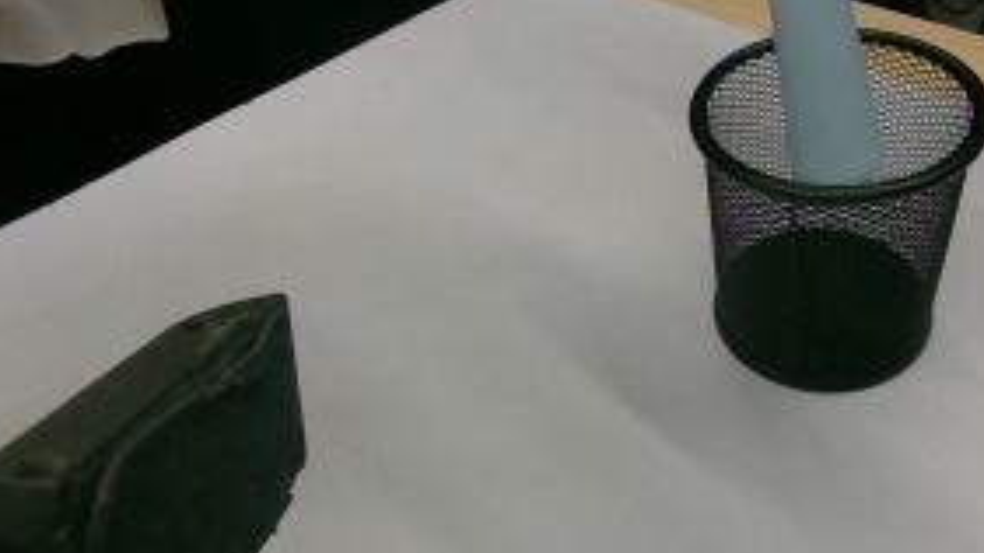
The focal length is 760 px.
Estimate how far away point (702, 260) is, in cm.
33.5
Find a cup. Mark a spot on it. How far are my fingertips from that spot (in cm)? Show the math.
Where the fingertips would meet: at (657, 330), depth ≈ 11.2 cm
Cup: at (828, 250), depth ≈ 22.7 cm
Ahead = object depth - fingertip depth = 22.7 - 11.2 = 11.5 cm
Right of the fingertips ≈ 6.0 cm
Down from the fingertips ≈ -1.5 cm
Straight-line distance = √(ahead² + right² + down²) = √(11.5² + 6.0² + (-1.5)²) = 13.1 cm
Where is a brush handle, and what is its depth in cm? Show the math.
Pixel: (838, 152)
Edges: (776, 22), (848, 7)
Size in the image = √((848 - 776)² + (22 - 7)²) = 74 px
Physical size ≈ 2.1 cm
Depth = focal length · physical size / size in the image = 760 · 2.1 / 74 = 21.6 cm
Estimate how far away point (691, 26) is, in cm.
48.4
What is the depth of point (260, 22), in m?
0.680
